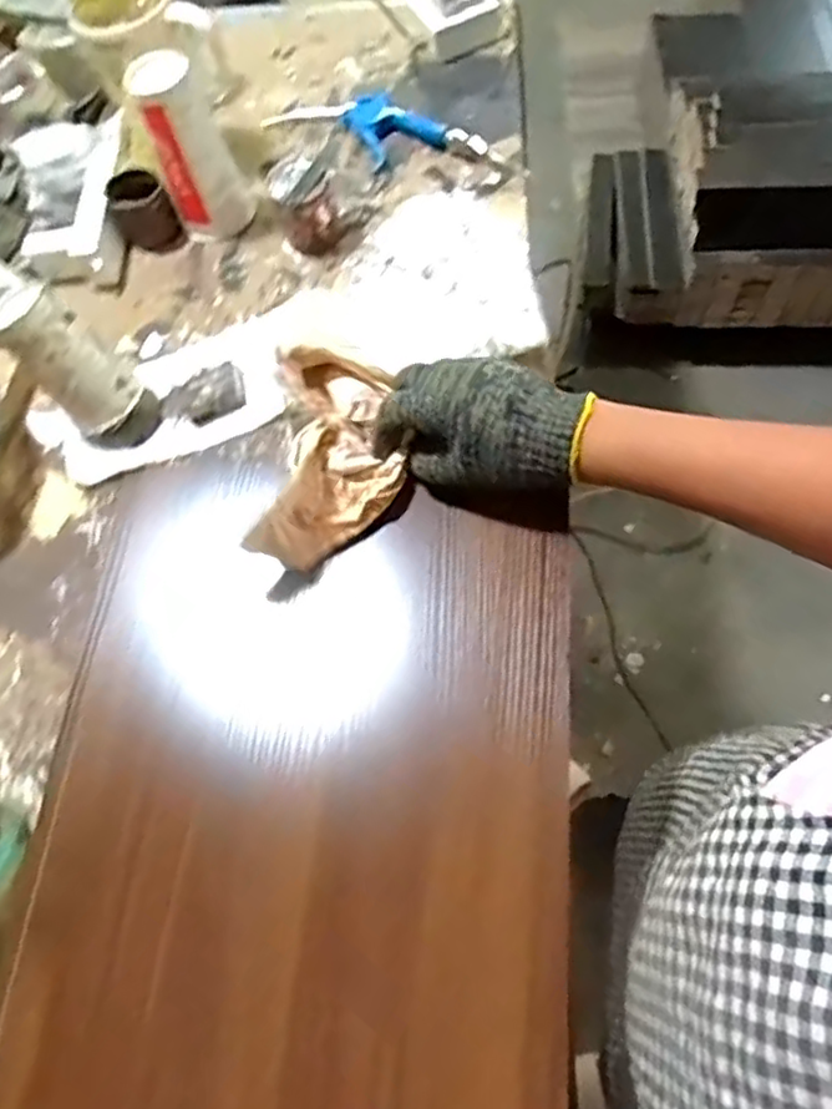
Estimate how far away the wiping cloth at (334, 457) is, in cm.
54.9
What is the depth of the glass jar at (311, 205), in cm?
80.0
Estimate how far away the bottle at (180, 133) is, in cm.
79.4
